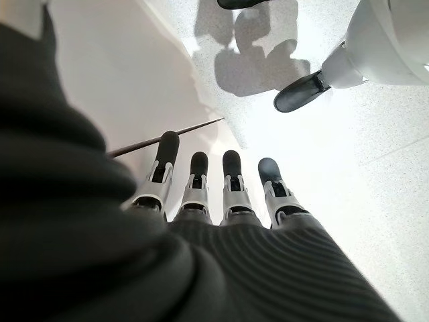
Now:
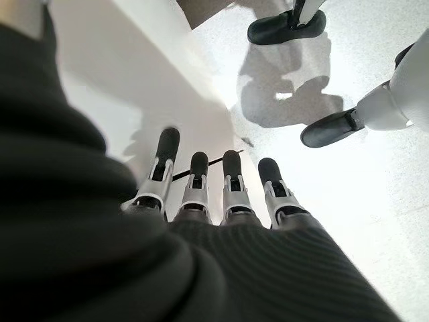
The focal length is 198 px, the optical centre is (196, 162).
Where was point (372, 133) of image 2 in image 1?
[336, 92]
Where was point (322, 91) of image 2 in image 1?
[291, 56]
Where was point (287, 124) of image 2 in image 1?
[261, 91]
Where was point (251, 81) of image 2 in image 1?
[223, 48]
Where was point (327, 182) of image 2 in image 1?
[299, 142]
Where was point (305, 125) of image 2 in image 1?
[277, 91]
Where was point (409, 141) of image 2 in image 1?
[369, 98]
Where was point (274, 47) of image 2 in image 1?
[243, 12]
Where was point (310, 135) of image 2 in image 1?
[282, 100]
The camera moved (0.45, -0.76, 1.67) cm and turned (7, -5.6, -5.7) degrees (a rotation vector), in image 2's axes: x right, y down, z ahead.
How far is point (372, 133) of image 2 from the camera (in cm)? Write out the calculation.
Match in image 1: (336, 92)
Lens distortion: small
Corrected for the turn = (336, 92) rotated by (-7, 5.6, 5.7) degrees = (368, 129)
Parallax in x = 368 - 372 = -4 px, too small to triangulate
Depth ~ 45.8 cm
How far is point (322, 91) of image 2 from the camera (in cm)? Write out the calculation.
Match in image 1: (291, 56)
Lens distortion: small
Corrected for the turn = (291, 56) rotated by (-7, 5.6, 5.7) degrees = (319, 91)
Parallax in x = 319 - 322 = -3 px, too small to triangulate
Depth ~ 48.5 cm
